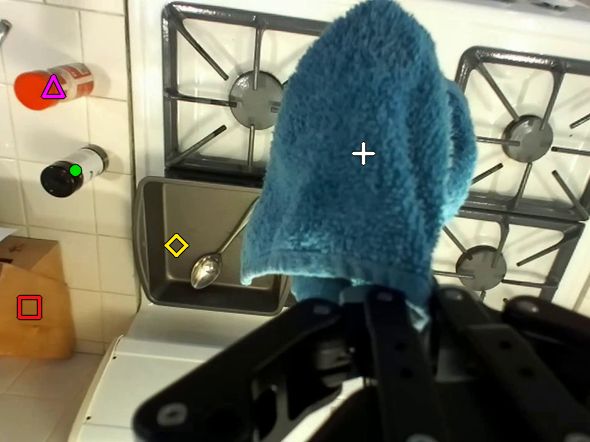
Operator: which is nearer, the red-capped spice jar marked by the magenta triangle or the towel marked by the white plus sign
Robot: towel
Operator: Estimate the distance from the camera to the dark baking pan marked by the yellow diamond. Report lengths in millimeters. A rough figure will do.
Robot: 723
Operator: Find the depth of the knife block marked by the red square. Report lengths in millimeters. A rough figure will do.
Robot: 668
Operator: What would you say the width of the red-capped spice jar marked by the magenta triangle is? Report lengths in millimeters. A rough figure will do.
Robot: 46
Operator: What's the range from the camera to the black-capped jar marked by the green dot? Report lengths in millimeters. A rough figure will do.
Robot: 592
